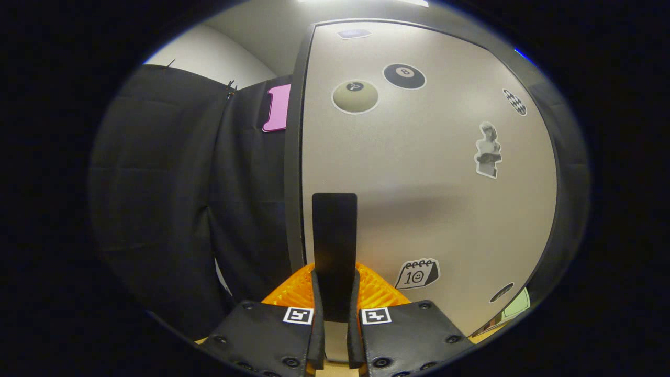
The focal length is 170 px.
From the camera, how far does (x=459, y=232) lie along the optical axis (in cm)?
12.5

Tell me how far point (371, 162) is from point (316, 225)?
0.253 ft

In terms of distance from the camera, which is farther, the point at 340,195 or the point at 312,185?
the point at 312,185

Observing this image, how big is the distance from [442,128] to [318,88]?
0.134m

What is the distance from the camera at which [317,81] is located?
146mm

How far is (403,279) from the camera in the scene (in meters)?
0.139

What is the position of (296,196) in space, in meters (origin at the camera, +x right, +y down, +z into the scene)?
(-0.037, 0.004, 0.149)

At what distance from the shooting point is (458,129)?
120 millimetres

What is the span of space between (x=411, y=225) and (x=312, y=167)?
108 millimetres

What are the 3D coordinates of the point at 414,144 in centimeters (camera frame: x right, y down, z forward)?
(7.1, -4.9, 13.1)

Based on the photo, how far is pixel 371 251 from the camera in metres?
0.143

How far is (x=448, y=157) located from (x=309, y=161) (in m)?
0.131

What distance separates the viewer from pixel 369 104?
137 millimetres

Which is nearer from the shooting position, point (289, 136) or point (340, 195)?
point (340, 195)

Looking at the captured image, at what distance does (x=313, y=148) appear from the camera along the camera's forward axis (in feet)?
0.486

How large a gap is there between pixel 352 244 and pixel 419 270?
0.304 feet

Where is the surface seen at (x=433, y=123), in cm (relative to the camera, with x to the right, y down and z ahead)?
(9.2, -7.4, 12.5)

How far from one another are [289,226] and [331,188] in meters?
0.058

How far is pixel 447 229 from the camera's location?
128 mm

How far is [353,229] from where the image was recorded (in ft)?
0.351
